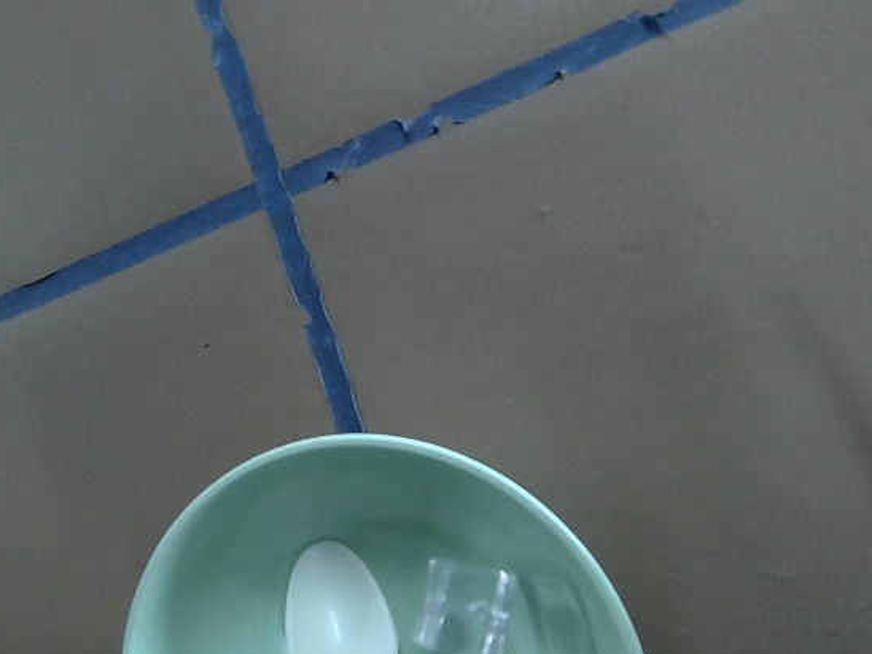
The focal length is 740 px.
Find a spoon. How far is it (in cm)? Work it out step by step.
Position in the image: (339, 638)
Edges: (288, 652), (398, 652)
Size in pixels = 398 - 288 = 110 px
Actual size ~ 3.5 cm
Depth = focal length * actual size / size in pixels = 740 * 3.5 / 110 = 23.5 cm
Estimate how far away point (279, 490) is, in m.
0.203
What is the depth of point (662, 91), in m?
0.218
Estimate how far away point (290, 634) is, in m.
0.229
